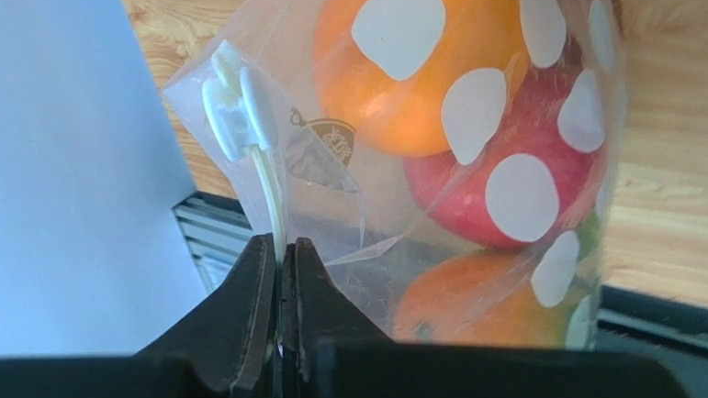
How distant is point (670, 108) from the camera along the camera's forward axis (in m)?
0.323

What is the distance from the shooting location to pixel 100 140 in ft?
2.035

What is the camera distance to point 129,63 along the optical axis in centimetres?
62.9

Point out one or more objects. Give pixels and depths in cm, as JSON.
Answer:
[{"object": "fake food", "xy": [416, 32], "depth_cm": 19.3}]

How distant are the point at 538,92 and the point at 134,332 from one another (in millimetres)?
628

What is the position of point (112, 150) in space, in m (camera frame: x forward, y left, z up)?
(0.633, 0.271, 0.054)

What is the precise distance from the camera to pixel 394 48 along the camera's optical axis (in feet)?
0.628

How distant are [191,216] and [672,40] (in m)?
0.545

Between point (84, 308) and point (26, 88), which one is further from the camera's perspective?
point (84, 308)

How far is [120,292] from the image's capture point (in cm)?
67.9

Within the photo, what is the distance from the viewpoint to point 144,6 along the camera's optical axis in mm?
532

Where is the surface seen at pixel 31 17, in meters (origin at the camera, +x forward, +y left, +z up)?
(0.536, 0.314, 0.177)

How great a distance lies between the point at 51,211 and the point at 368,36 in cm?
52.1

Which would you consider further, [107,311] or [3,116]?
[107,311]

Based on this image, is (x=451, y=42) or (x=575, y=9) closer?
(x=451, y=42)

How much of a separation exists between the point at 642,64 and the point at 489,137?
0.157m

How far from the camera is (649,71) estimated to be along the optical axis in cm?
31.8

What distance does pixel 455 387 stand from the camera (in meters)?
0.034
